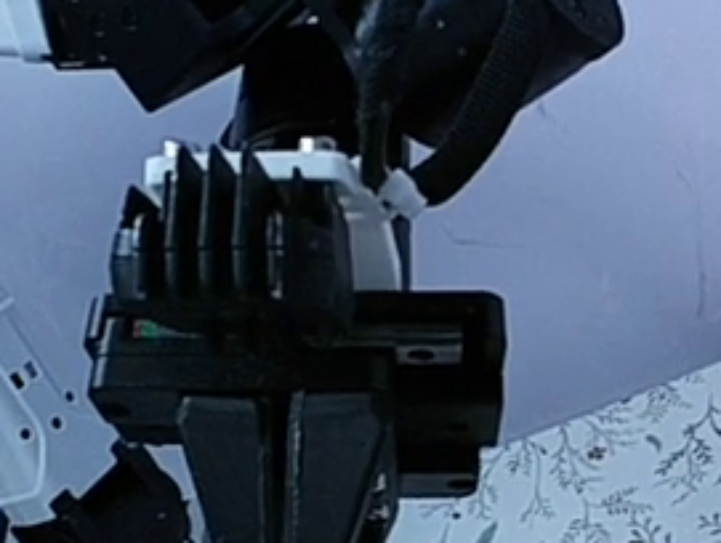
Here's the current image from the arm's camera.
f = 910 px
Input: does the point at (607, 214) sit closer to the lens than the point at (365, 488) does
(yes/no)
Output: No.
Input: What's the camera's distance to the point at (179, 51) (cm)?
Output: 24.8 centimeters.
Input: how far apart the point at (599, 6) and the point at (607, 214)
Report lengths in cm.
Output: 44.1 centimeters.
